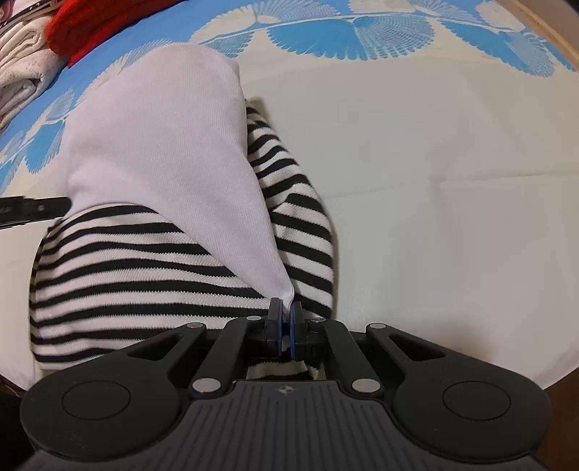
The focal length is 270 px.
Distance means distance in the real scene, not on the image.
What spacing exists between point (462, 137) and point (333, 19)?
0.304 meters

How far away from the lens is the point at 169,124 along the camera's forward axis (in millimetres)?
176

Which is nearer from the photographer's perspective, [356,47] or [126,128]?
[126,128]

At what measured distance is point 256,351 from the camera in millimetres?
91

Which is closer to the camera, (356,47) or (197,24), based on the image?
(356,47)

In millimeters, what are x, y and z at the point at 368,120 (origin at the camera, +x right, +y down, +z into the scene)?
(79, -122, 236)

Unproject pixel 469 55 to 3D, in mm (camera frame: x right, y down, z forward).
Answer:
(266, -276, 253)

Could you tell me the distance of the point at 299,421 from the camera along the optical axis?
0.152 feet

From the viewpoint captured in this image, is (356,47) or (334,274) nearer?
(334,274)

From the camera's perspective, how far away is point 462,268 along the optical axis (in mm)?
175

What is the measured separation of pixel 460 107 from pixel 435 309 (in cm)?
22.0

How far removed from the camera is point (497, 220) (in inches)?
7.09

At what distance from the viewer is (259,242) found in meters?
0.155

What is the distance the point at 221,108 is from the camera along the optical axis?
0.184m

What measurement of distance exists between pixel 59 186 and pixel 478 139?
0.429 m

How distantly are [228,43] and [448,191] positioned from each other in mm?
398

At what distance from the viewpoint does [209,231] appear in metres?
0.152
